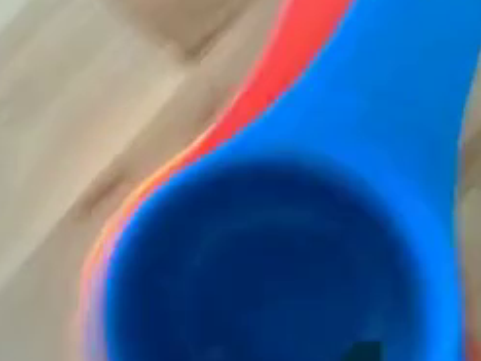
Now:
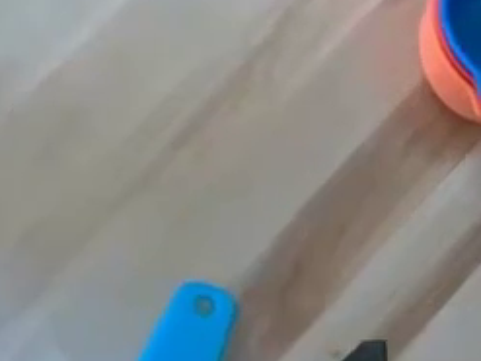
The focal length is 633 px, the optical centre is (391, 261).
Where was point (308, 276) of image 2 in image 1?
out of view
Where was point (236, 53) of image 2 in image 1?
out of view
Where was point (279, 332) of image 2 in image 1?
out of view
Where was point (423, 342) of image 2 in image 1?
out of view
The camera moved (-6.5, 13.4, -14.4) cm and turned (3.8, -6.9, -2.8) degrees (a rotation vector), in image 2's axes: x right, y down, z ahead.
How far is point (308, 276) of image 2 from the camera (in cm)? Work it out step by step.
Same point in image 1: out of view, so can't triangulate
Depth ≈ 32.3 cm
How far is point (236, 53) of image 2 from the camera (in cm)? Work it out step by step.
Same point in image 1: out of view, so can't triangulate
Depth ≈ 32.2 cm
